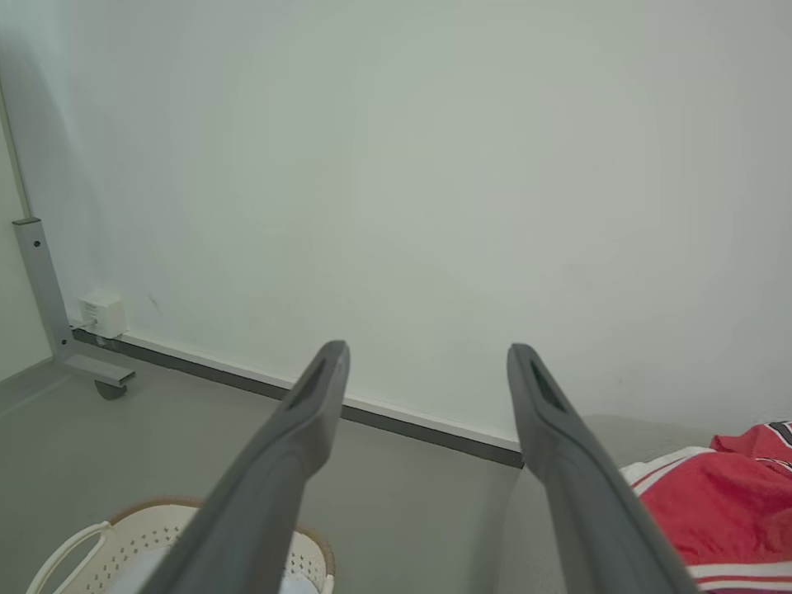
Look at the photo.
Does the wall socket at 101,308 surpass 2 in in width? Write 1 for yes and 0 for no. 1
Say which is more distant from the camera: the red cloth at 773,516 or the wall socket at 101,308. The wall socket
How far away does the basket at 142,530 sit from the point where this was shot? 50.0 cm
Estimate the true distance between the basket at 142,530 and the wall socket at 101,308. 66.7 cm
